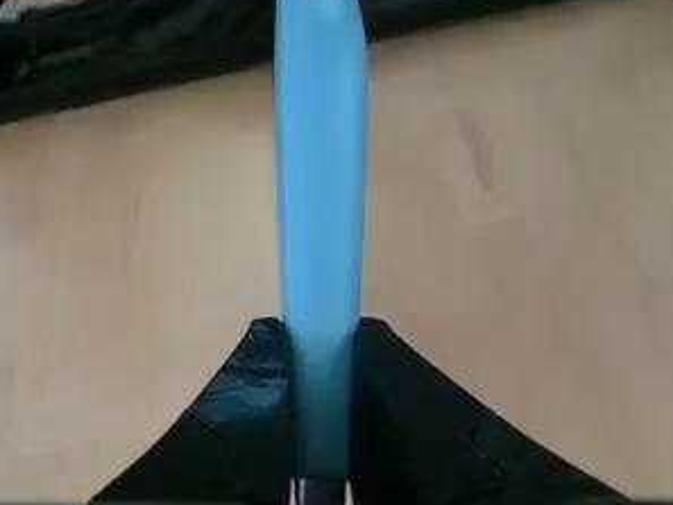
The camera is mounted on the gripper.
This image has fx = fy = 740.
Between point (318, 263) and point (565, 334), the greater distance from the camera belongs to point (565, 334).
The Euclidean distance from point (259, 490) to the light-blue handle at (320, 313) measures 4.3 centimeters.
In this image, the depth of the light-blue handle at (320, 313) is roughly 10.2 centimeters.
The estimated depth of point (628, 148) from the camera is 32.0 centimeters.
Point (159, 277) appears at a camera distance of 30.2 centimeters.
